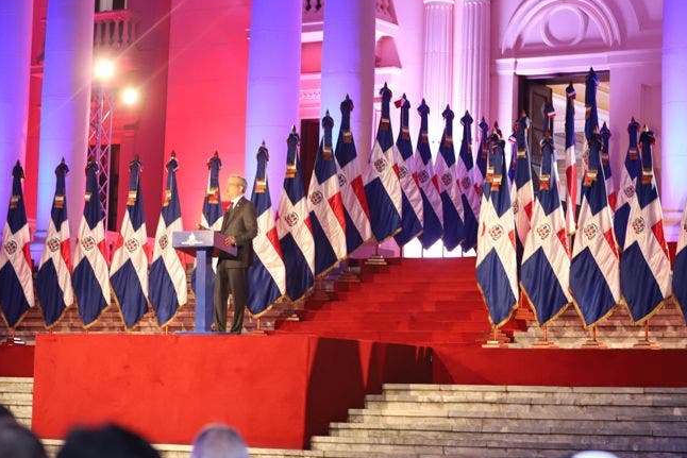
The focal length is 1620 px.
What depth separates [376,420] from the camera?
15627 mm

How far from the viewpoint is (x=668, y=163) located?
2136 centimetres

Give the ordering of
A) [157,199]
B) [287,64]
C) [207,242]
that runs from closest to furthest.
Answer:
[207,242] < [287,64] < [157,199]

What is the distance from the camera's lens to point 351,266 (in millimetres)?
22950

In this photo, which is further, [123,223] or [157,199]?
[157,199]

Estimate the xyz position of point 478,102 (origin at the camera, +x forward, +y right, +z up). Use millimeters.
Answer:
(26889, 2243, 2110)

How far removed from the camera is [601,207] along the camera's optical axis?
59.6 ft

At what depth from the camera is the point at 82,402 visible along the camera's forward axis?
1595cm

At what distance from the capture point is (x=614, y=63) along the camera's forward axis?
26269mm

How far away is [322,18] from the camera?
1081 inches

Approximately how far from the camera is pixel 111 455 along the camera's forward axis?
3.72 m

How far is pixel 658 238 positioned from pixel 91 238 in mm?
8100

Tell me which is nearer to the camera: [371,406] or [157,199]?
[371,406]

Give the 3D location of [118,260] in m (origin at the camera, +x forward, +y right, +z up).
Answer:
(21.81, -3.03, -0.43)

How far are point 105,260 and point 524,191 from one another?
20.3 ft

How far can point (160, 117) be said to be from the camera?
30.1m

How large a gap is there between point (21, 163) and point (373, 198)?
21.3ft

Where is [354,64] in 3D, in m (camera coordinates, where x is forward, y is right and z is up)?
(23.90, 0.17, 2.44)

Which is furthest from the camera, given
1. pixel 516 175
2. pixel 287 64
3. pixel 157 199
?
pixel 157 199

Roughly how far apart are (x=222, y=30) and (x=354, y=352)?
1448cm

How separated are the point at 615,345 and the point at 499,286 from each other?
4.81ft

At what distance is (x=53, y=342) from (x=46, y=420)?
0.78 meters

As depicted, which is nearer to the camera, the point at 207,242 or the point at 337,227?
the point at 207,242
